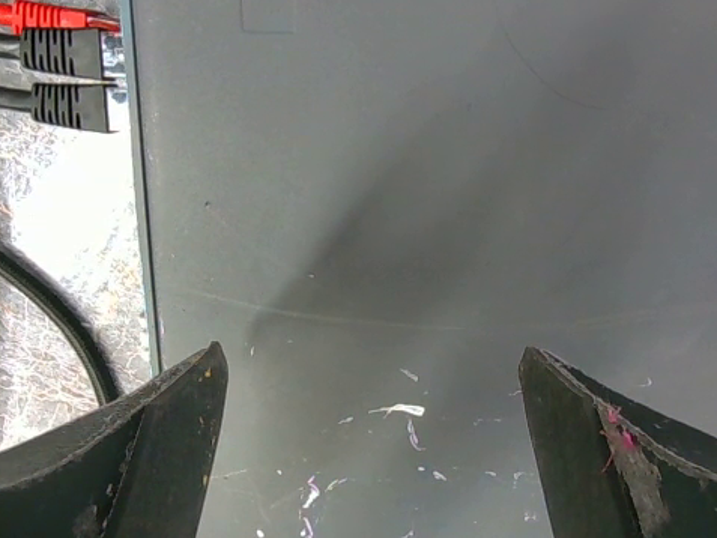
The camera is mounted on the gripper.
Find which of the point at x=502, y=101 and the point at x=438, y=441 lies farther from the camera. The point at x=438, y=441
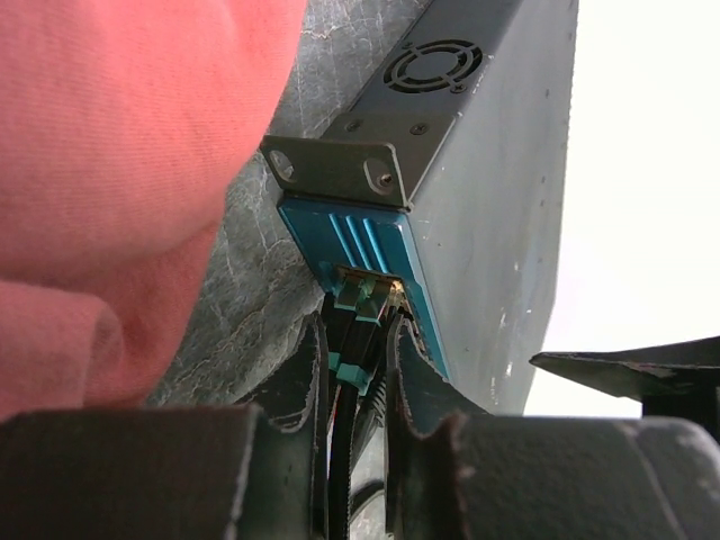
Find which of the point at x=331, y=54 and the point at x=479, y=195 lies farther from the camera. The point at x=479, y=195
